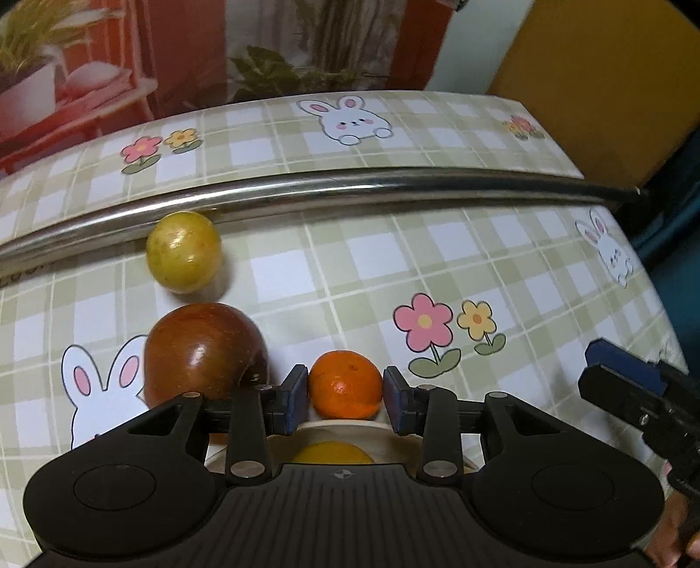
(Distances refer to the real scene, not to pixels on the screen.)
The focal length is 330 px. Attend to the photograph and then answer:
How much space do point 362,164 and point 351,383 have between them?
7.62 inches

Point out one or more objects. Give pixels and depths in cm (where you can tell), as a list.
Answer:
- bench (503, 271): 23.6 cm
- apple (203, 351): 11.9 cm
- yellow fruit (332, 452): 12.8 cm
- pale bowl (394, 441)
- yellow-green fruit (183, 251): 15.9 cm
- metal rod (306, 192): 20.6 cm

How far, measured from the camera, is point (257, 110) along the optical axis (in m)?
0.28

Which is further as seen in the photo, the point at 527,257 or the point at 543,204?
the point at 543,204

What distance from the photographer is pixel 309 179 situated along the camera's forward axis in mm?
206

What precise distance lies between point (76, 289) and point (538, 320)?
342 millimetres

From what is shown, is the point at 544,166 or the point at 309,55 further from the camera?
the point at 309,55

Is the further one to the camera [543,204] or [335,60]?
[335,60]

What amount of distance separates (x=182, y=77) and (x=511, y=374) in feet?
1.83

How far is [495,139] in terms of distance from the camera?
1.070 ft

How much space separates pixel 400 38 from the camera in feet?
1.41

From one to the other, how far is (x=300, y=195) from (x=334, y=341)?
9.6 centimetres

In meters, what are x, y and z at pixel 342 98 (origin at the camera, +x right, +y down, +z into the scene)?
(0.001, -0.219, 0.315)

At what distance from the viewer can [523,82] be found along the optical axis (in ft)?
1.25

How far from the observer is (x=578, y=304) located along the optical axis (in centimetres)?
23.7

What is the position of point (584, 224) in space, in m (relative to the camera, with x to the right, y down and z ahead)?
(0.275, -0.081, 0.289)

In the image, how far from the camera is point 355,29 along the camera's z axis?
1.306ft

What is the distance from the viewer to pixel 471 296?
220mm
